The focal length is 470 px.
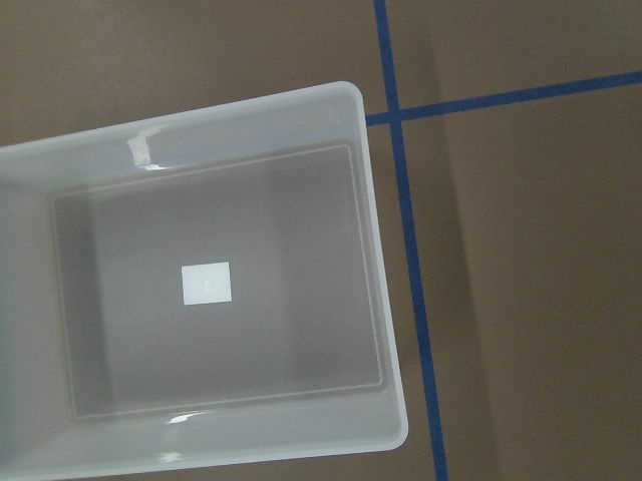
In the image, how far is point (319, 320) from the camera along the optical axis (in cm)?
40.6

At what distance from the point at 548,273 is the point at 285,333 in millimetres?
227

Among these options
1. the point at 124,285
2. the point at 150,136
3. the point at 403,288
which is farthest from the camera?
the point at 124,285

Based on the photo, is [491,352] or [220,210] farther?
[220,210]

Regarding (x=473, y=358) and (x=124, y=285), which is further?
(x=124, y=285)

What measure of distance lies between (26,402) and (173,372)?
0.385 feet

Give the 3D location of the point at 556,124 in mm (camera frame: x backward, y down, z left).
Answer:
(-390, -99, -196)

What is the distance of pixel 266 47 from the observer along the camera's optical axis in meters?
0.424

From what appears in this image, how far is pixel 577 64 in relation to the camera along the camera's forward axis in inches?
15.34

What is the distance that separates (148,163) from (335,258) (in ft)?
0.625

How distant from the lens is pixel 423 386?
0.394 metres

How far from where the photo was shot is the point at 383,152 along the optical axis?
16.02 inches

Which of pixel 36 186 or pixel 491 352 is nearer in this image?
pixel 491 352

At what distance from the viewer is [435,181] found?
0.400 metres

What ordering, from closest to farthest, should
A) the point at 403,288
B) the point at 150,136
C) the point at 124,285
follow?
the point at 150,136
the point at 403,288
the point at 124,285

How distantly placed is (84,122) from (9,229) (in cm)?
12.1

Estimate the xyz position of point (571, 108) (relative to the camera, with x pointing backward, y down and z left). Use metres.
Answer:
(-0.389, -0.112, -0.208)

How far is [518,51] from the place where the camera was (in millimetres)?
396

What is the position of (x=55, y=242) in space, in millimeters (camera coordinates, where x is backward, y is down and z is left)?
(-440, -1, 251)

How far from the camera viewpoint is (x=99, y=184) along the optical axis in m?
0.437

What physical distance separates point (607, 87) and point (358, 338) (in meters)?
0.295

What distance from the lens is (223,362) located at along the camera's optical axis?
0.415 m

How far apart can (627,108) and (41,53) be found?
53.6cm
